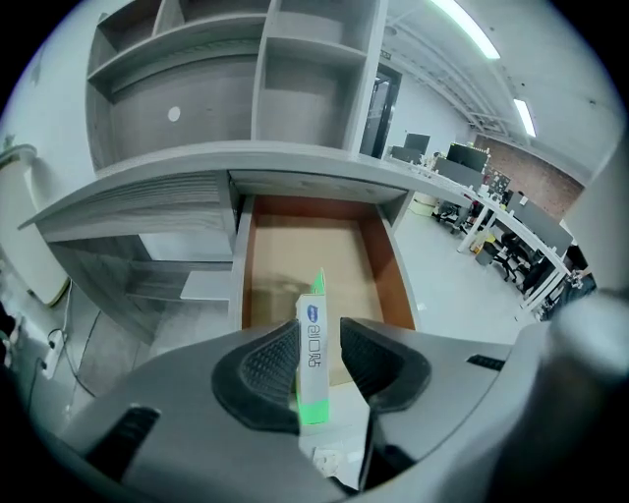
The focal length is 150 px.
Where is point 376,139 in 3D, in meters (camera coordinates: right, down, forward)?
(1.358, -2.366, 2.634)

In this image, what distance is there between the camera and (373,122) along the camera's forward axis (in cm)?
254.2

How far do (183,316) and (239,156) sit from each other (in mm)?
937

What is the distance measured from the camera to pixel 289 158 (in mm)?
89

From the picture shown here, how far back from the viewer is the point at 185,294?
17.36 inches

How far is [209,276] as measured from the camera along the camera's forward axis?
52.5cm

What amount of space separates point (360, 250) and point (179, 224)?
26.2 cm

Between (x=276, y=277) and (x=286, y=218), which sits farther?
(x=286, y=218)

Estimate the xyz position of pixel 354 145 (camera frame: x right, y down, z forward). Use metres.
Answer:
(0.116, -0.297, 0.367)

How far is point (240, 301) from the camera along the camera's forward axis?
12.2 centimetres

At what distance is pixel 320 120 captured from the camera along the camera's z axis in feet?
1.284

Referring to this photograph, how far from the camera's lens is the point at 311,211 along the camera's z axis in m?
0.249

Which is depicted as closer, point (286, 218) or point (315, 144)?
point (286, 218)

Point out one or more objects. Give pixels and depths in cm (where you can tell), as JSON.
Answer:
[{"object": "drawer", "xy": [305, 246], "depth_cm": 23.0}, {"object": "small box", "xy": [313, 363]}]

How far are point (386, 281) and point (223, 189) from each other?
0.751 ft

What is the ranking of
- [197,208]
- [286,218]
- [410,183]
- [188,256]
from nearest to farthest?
[410,183] → [197,208] → [286,218] → [188,256]

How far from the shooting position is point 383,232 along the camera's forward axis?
7.98 inches

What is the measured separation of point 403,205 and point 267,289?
217 millimetres
